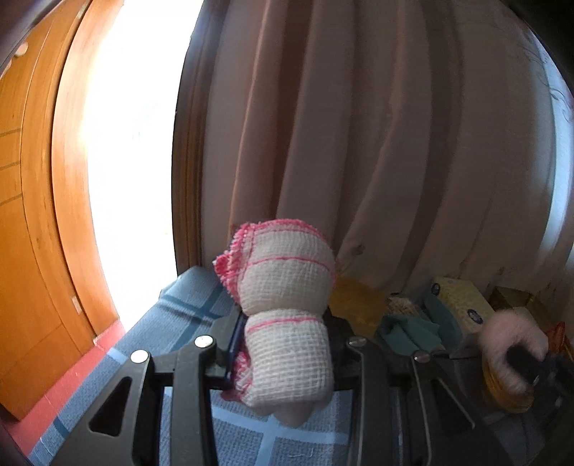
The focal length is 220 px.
[request] Is pixel (x=318, y=297) farther from the camera than pixel (x=293, y=404)?
[reply] yes
[request] Need to know if pixel (x=308, y=196) is further from the camera than pixel (x=190, y=362).
[reply] yes
[request] How far is pixel (x=245, y=333) from me, looking through this camera?
[reply] 0.086 m
[request] How far is pixel (x=149, y=334) from me, looking through this camera?
[reply] 0.185 m
[request] How far from the camera would you say pixel (x=313, y=400) is?
[reply] 0.061 m
[request] Calculate the distance from pixel (x=190, y=362) to pixel (x=318, y=297).
[reply] 0.062 m
